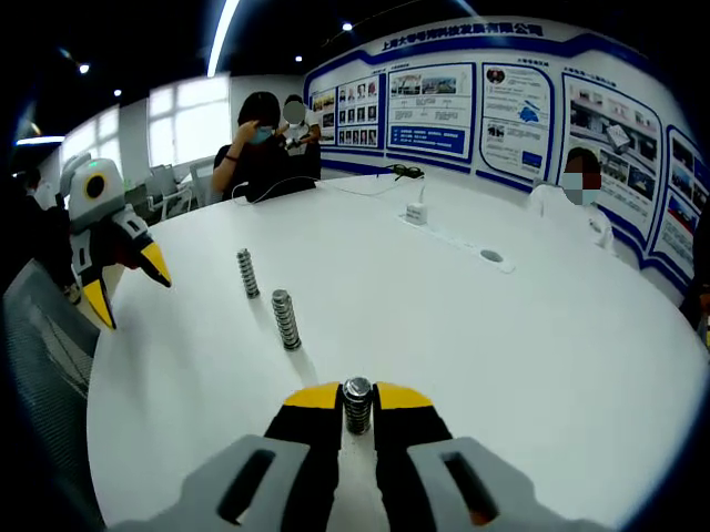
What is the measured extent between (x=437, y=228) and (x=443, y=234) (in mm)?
24

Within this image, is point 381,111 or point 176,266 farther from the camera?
point 381,111

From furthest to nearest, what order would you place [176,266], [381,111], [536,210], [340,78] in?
[340,78] → [381,111] → [536,210] → [176,266]

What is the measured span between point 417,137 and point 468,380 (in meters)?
2.631

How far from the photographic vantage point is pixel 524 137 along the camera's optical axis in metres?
1.297

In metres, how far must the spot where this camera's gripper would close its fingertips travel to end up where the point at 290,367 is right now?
0.077

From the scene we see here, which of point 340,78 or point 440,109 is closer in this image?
point 440,109

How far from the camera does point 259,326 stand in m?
0.210

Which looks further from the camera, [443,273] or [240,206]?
[240,206]

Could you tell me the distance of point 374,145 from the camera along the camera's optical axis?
277.1 centimetres

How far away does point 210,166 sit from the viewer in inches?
40.70

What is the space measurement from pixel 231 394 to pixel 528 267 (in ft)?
1.423

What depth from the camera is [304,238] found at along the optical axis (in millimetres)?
382

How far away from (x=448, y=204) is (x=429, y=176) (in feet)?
1.715

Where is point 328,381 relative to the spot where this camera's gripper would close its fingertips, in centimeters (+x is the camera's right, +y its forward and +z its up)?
(-2.7, 3.9, -2.0)

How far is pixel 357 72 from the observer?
2.421 meters

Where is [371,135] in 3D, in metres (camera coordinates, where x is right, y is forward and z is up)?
(0.168, 2.737, 1.850)

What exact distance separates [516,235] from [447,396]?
1.469ft

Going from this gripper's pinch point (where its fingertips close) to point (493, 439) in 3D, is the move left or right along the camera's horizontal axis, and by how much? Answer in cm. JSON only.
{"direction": "right", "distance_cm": 9.1}

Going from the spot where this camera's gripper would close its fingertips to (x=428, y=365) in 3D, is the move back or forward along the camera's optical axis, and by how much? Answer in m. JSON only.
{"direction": "forward", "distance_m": 0.051}

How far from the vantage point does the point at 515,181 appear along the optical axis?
154.8 centimetres

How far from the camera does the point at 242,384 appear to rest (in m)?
0.154

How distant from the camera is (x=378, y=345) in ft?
0.644

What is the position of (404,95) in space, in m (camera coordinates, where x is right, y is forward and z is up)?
(0.520, 2.054, 2.025)

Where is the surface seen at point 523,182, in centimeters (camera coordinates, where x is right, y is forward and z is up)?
(137.6, 149.3, 76.9)

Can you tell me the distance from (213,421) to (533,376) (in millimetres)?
267

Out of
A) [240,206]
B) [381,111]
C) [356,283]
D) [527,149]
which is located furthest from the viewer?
[381,111]
